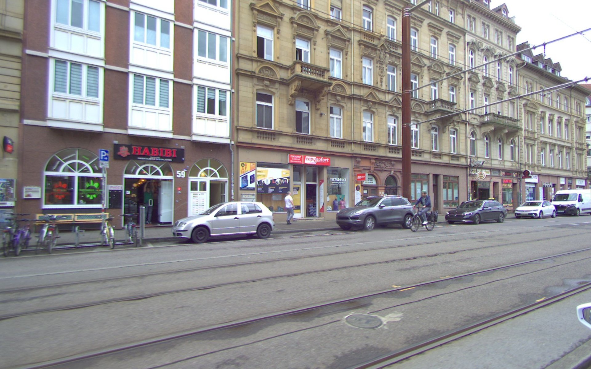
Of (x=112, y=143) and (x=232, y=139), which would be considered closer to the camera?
(x=112, y=143)

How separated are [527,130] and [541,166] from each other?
4964 mm

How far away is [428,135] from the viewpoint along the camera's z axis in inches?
989

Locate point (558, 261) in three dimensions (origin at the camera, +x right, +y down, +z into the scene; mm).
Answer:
(5558, 1529, 6463)

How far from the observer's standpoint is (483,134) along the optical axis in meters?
30.3

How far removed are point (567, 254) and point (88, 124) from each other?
55.1 ft

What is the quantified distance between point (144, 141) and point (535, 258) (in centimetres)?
1501

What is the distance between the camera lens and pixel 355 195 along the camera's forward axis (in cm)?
2064

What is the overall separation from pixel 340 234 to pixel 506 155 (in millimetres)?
28375

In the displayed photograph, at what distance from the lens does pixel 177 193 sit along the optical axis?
14.9m

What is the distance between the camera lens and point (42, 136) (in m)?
12.3

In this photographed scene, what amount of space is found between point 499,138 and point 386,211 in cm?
2340

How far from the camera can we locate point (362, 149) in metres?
21.0

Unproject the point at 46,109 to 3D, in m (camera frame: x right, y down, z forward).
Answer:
(-10.00, -2.97, 12.09)

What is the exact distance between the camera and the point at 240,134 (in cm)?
1671

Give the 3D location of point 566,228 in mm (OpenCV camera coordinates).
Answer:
(11564, 1740, 13051)

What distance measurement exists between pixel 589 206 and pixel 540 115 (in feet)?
38.5

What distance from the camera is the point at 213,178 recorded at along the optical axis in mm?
17465

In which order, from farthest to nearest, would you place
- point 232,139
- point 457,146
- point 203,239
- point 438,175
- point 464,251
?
1. point 457,146
2. point 438,175
3. point 232,139
4. point 203,239
5. point 464,251

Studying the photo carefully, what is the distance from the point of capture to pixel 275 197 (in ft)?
59.9

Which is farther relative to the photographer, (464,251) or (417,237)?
(417,237)

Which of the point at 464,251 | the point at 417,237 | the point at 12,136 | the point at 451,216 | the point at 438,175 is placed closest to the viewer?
the point at 464,251

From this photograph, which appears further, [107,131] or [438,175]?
[438,175]
